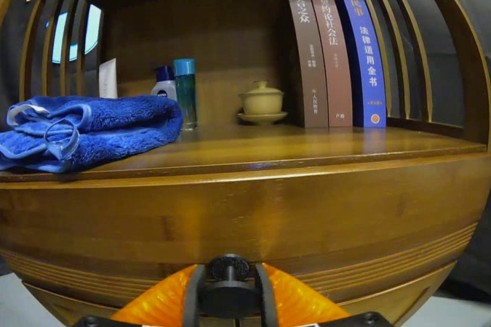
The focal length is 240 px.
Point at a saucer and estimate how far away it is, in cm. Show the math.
Location: (262, 119)
Endpoints: (240, 118), (283, 117)
Size in the image = sqrt((283 - 240)**2 + (118 - 117)**2) = 43 px
Physical size ~ 7.3 cm
Distance from the camera = focal length * physical size / size in the image = 240 * 7.3 / 43 = 40.7 cm
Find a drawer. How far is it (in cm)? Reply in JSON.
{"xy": [233, 218], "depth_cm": 12.4}
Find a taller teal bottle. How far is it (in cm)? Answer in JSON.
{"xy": [185, 93], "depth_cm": 38.4}
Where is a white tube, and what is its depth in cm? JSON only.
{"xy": [109, 78], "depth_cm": 36.8}
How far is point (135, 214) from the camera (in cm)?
12.5
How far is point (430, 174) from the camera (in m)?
0.12
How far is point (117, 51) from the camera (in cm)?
42.0
